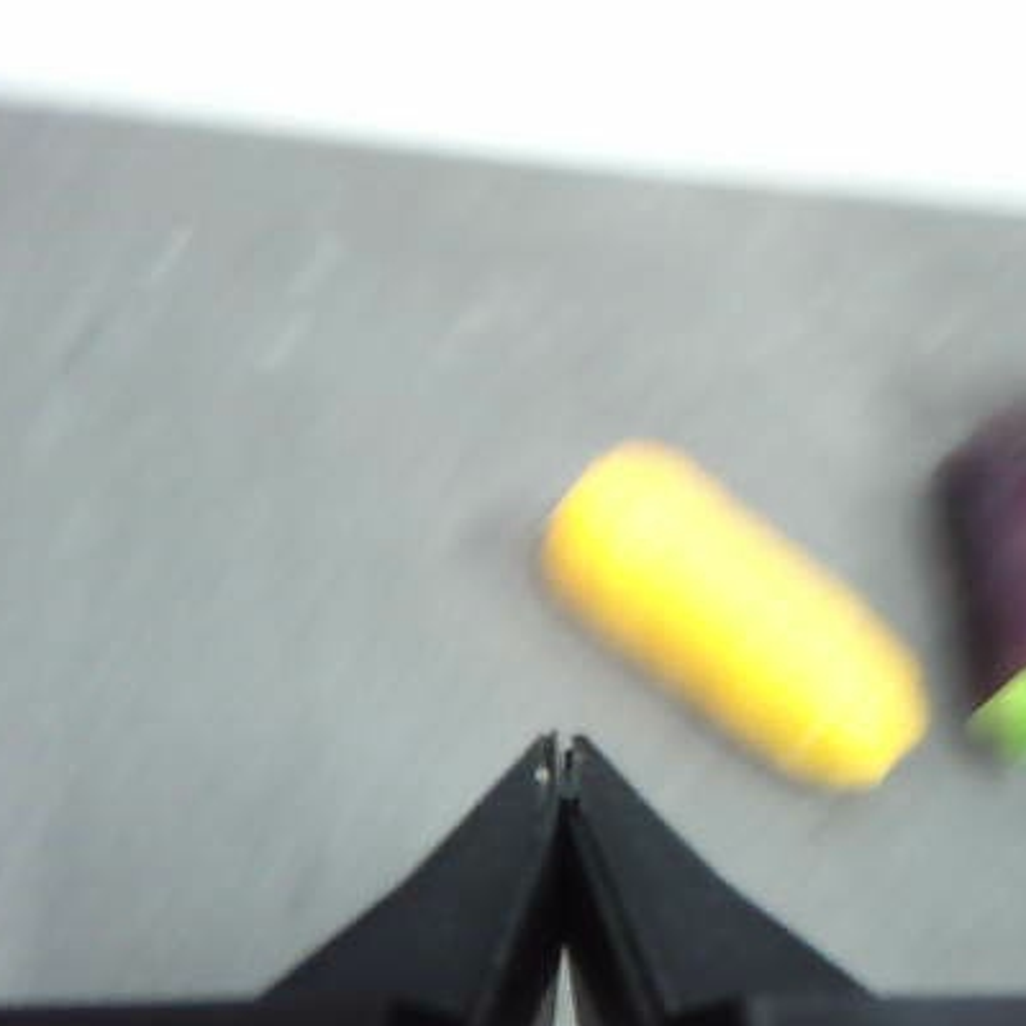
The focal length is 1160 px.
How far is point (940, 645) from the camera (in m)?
0.40
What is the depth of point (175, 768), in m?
0.30
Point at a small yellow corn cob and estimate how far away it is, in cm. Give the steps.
Pixel: (734, 611)
Opposite edges: (571, 489), (903, 755)
Size in pixels = sqrt((903 - 571)**2 + (755 - 489)**2) = 425 px
Physical size ~ 12.9 cm
Depth = focal length * physical size / size in pixels = 1160 * 12.9 / 425 = 35.2 cm
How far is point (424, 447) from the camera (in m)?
0.44
